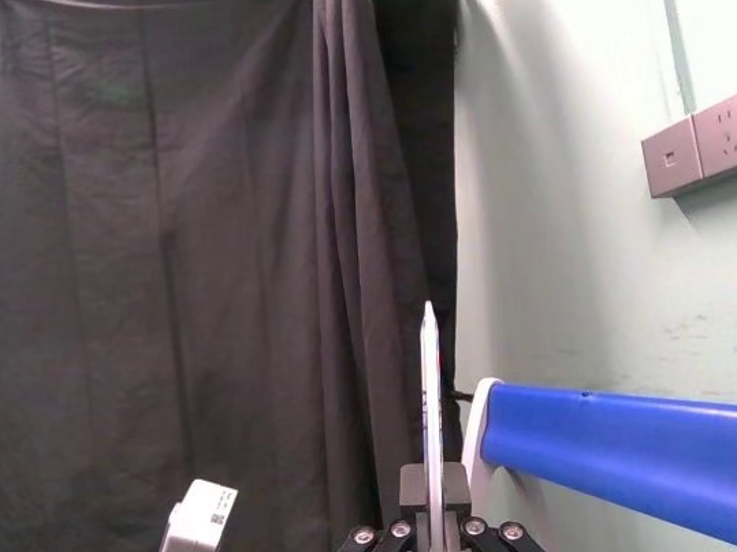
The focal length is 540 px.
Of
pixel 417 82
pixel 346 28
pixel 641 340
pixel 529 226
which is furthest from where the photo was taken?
pixel 417 82

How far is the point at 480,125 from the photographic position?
1233 mm

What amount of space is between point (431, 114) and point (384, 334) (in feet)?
1.964

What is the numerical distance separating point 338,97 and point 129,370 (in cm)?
69.7

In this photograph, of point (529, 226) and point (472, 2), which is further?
point (472, 2)

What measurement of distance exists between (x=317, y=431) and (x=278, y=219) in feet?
1.488

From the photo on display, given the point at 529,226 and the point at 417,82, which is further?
the point at 417,82

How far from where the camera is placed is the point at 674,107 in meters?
0.719

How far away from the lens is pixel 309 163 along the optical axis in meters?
1.181

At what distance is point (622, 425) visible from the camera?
0.336 metres

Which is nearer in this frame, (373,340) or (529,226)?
(373,340)

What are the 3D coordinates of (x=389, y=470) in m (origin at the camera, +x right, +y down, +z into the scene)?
(0.033, 0.312, 0.853)

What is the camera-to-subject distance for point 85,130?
1.193m

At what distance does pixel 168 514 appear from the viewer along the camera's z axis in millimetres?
1095

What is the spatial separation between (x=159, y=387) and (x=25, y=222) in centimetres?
45.0

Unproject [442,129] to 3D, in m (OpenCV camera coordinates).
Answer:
(0.171, -0.338, 1.238)

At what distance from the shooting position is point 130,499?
1099mm

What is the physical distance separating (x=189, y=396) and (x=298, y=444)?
9.87 inches

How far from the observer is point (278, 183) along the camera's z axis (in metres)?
1.191

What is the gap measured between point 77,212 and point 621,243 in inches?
42.27

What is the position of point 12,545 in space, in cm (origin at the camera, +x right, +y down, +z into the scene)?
(-69.9, 53.3, 108.6)

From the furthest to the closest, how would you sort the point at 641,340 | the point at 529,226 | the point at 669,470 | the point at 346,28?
1. the point at 529,226
2. the point at 346,28
3. the point at 641,340
4. the point at 669,470

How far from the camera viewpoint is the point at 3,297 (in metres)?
1.149
